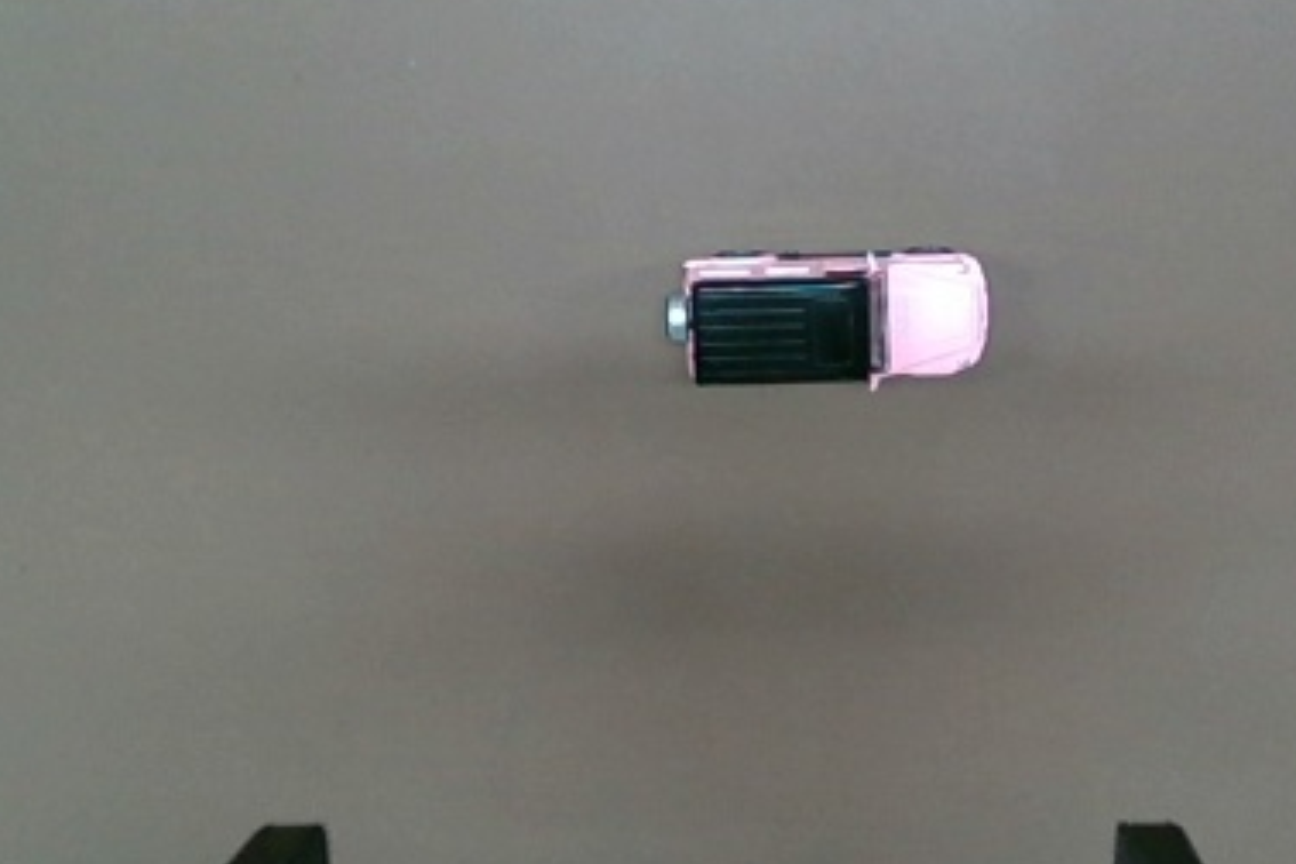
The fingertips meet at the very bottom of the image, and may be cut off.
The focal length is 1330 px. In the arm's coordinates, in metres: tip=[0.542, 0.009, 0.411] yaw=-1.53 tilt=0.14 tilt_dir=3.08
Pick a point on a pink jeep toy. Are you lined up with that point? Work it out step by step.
Pink jeep toy: at (756, 317)
Going straight down, the gripper lands at: (796, 296)
Gap right in the picture ≈ -0.016 m
Gap up in the picture ≈ -0.008 m
Picture right, in the arm's axes = (cos(yaw), sin(yaw)) = (cos(-1.53), sin(-1.53)) = (0.041, -0.999)
Picture up, in the arm's axes = (-sin(yaw), cos(yaw)) = (0.999, 0.041)
Move = gap right × picture right + gap up × picture up = -0.016 × (0.041, -0.999) + (-0.008) × (0.999, 0.041) = (-0.009, 0.016) m
New position = tip + move = (0.542, 0.009) + (-0.009, 0.016) = (0.533, 0.025) m
Length of the move = √((-0.009)² + 0.016²) = 0.018 m
Lined up (within 0.02 m)? 0.018 < 0.02, so yes
